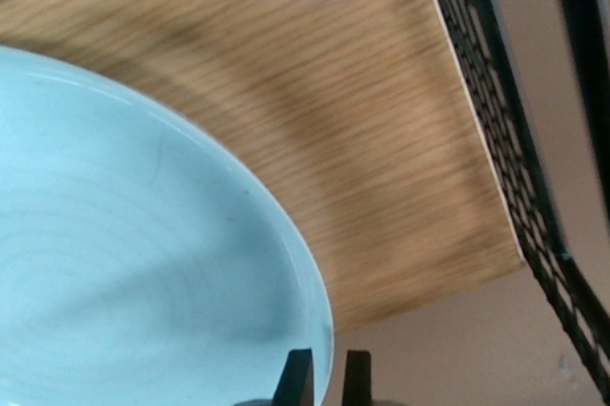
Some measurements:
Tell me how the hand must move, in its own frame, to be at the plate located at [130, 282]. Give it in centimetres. Left by 6.6 centimetres, up by 3.2 centimetres, forward by 0.6 centimetres
